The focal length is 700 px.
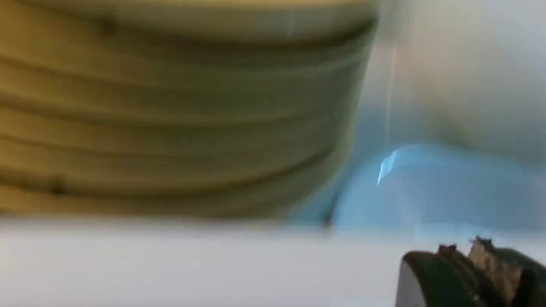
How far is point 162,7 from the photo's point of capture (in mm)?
195

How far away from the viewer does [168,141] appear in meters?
0.214

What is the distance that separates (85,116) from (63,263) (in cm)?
6.5

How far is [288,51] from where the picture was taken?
0.742 ft

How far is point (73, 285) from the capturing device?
0.145 metres

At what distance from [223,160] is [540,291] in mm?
133

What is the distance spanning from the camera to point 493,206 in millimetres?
313

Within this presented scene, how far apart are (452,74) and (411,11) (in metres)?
0.106

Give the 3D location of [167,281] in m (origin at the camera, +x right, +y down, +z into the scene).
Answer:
(-0.022, 0.027, 0.147)

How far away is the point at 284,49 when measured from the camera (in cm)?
22.5

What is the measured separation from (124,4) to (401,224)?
0.527ft

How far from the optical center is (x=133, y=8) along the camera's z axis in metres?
0.194

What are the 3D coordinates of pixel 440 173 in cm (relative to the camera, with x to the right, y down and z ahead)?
(7.3, 0.9, 31.8)

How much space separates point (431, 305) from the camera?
104 millimetres

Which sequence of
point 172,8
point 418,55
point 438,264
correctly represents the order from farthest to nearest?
point 418,55
point 172,8
point 438,264

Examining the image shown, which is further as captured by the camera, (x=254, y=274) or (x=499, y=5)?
(x=499, y=5)

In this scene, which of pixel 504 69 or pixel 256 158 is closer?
pixel 256 158

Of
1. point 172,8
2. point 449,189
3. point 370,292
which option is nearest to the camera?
point 370,292

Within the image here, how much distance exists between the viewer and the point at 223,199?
23.3cm

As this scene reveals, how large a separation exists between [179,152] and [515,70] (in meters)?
0.283

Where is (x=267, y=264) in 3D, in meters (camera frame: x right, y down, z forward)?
(-0.001, 0.024, 0.153)

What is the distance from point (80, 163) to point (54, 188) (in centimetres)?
1.2

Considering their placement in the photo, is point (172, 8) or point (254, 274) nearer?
point (254, 274)
